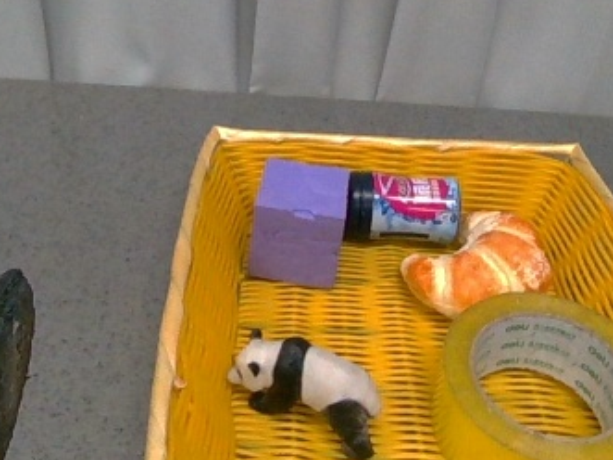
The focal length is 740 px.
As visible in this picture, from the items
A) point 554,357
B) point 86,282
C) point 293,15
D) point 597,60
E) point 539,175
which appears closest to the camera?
point 554,357

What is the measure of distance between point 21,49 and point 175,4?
15.8 cm

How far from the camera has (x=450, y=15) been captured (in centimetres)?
66.1

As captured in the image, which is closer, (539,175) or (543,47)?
(539,175)

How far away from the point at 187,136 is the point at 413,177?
20.8cm

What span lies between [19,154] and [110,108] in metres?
0.104

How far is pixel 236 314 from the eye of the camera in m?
0.475

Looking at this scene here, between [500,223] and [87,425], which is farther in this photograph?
[500,223]

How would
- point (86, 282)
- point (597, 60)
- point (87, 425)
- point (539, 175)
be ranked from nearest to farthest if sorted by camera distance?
point (87, 425) → point (86, 282) → point (539, 175) → point (597, 60)

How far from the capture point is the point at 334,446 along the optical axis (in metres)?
0.410

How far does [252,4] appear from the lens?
0.666 meters

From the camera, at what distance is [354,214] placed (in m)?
0.516

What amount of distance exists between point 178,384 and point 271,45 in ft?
1.321

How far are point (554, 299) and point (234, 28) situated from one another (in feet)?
1.278

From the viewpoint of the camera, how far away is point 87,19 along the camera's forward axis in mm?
673

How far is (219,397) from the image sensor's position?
40.4 centimetres

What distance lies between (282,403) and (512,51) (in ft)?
1.465

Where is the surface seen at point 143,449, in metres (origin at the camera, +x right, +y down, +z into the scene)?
(-0.087, 0.116, 0.399)

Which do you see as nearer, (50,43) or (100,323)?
(100,323)

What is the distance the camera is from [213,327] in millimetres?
431

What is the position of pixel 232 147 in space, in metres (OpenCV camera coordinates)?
(-0.055, -0.061, 0.542)

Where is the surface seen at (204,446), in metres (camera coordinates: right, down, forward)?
(-0.049, 0.103, 0.362)

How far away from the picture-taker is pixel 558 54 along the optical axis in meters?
0.703
